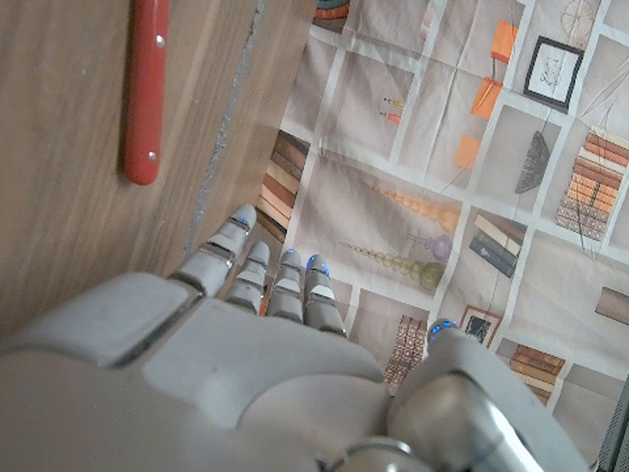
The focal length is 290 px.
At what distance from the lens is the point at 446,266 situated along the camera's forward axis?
0.55 metres

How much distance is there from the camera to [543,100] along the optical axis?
0.54m

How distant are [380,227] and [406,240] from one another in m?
0.06

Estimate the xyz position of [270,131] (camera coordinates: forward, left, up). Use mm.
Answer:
(482, 70, 155)

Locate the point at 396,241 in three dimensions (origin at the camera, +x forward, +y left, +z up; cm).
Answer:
(55.4, -15.8, -1.1)

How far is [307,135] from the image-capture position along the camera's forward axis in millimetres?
546

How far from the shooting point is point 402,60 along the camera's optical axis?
1.767ft

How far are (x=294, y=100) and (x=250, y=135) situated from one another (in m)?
0.21

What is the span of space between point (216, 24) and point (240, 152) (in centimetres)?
15.1

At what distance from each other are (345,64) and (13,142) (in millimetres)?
539

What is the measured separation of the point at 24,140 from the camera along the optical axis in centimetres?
10.8

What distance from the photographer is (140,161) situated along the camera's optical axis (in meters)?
0.16

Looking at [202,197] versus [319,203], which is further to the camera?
[319,203]

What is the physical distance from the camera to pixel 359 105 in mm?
549

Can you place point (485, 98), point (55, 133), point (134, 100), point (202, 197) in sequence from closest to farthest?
1. point (55, 133)
2. point (134, 100)
3. point (202, 197)
4. point (485, 98)

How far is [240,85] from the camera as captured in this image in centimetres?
29.2

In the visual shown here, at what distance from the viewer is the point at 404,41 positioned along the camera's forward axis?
53.3 cm

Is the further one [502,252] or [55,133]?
[502,252]

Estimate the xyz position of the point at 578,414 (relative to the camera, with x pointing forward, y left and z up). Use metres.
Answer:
(0.568, -0.543, -0.340)

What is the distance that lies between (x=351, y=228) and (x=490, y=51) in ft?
1.28

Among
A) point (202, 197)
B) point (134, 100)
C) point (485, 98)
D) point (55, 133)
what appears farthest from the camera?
point (485, 98)

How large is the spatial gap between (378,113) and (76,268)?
0.52m

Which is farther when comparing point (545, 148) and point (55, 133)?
point (545, 148)
